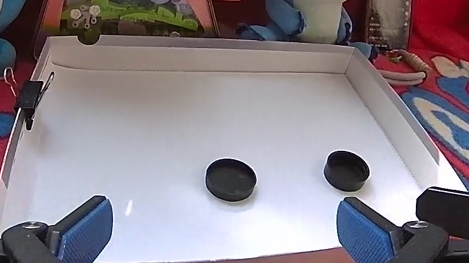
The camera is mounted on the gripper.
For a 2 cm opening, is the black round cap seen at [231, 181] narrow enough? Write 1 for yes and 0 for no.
0
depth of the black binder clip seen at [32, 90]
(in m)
The distance between the lens and the black binder clip seen at [32, 90] is 0.274 m.
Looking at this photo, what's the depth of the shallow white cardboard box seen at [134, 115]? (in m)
From the viewpoint of this photo, the shallow white cardboard box seen at [134, 115] is 0.323 m away.
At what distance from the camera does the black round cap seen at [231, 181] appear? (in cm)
The black round cap seen at [231, 181] lies at roughly 27.6 cm from the camera.
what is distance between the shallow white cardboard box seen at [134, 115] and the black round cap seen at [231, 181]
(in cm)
The distance from the shallow white cardboard box seen at [134, 115] to the black round cap seen at [231, 181] is 9.9 cm.
